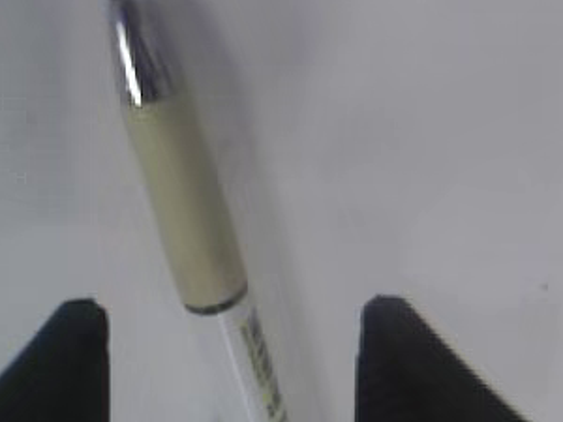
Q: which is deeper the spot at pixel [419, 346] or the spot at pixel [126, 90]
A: The spot at pixel [126, 90]
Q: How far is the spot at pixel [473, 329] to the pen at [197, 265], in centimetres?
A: About 5.8 centimeters
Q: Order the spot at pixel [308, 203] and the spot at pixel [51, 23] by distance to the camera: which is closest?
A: The spot at pixel [51, 23]
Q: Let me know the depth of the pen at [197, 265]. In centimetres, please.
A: About 15.2 centimeters
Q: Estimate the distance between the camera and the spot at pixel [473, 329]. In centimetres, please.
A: About 17.9 centimeters
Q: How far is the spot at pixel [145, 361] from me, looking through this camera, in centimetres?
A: About 17.1 centimeters
